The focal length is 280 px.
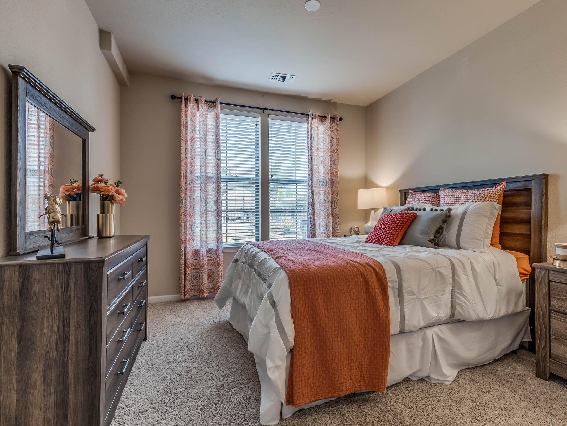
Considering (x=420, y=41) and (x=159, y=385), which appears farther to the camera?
(x=420, y=41)

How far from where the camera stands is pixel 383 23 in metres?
2.47

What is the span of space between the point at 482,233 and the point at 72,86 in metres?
3.21

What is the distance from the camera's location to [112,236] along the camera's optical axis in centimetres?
222

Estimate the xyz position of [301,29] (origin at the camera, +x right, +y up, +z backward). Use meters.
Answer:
(0.16, 1.67, -2.56)

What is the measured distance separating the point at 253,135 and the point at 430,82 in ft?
7.39

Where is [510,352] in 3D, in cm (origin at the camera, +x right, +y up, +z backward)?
(171, -105, -212)

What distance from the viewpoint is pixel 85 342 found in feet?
3.87

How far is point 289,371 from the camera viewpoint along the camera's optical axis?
55.6 inches

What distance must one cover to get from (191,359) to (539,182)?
9.68 ft

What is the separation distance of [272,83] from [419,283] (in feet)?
9.90

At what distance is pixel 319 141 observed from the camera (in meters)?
4.08

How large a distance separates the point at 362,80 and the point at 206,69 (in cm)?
194

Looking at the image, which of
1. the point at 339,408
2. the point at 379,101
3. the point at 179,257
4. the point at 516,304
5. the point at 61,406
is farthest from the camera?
the point at 379,101

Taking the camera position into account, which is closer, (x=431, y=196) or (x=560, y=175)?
(x=560, y=175)

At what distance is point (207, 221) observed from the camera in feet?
11.5

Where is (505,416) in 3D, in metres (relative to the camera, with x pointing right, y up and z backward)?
(1.15, -1.05, -1.45)

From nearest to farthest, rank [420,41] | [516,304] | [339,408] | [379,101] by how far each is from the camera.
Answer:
1. [339,408]
2. [516,304]
3. [420,41]
4. [379,101]

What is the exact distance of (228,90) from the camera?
374 centimetres

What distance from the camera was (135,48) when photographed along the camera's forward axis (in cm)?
286

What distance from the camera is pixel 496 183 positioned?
8.23ft

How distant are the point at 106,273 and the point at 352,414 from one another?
1.42 metres

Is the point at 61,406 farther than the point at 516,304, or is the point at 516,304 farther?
the point at 516,304
